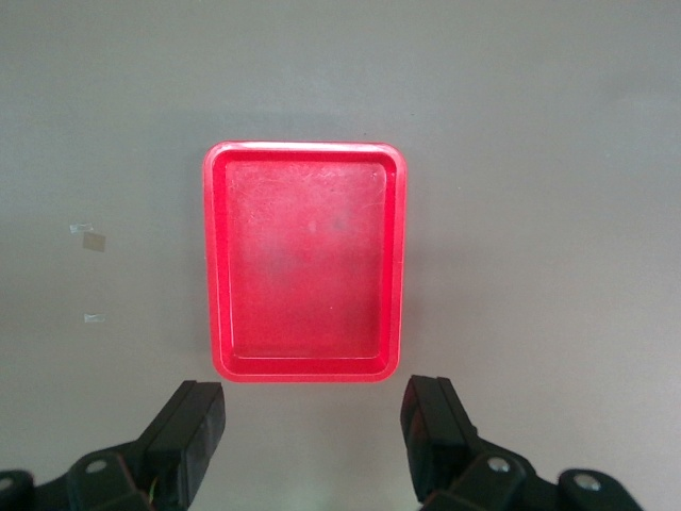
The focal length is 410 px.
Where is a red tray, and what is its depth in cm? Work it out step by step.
Pixel: (305, 217)
Edge pixels: (304, 143), (304, 381)
Size in pixels = 381 - 143 = 238 px
True size ≈ 33.0 cm
Depth = focal length · true size / size in pixels = 410 · 33.0 / 238 = 56.8 cm
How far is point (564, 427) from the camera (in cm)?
64.5
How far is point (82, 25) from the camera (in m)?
0.518
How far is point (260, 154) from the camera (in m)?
0.540
